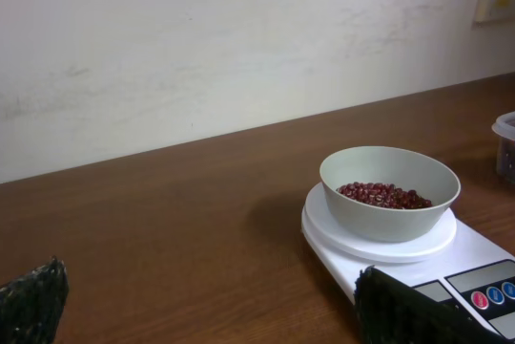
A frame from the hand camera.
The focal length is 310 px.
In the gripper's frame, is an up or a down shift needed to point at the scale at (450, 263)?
down
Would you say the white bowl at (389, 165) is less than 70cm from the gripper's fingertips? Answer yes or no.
yes
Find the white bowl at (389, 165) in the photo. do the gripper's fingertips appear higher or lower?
lower
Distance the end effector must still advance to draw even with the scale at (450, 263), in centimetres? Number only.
14.2
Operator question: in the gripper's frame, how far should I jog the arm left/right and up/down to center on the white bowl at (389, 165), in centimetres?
right: 19.3; down: 7.2
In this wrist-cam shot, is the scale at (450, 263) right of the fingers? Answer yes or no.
yes
